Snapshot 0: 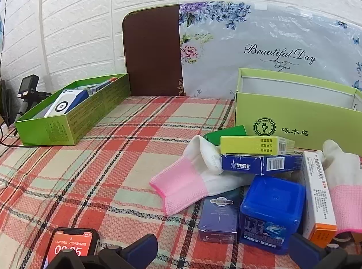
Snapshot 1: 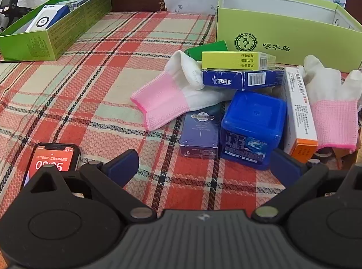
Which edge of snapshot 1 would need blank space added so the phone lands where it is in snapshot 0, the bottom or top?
top
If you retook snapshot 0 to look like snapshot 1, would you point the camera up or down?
down
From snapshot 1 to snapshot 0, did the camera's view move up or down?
up
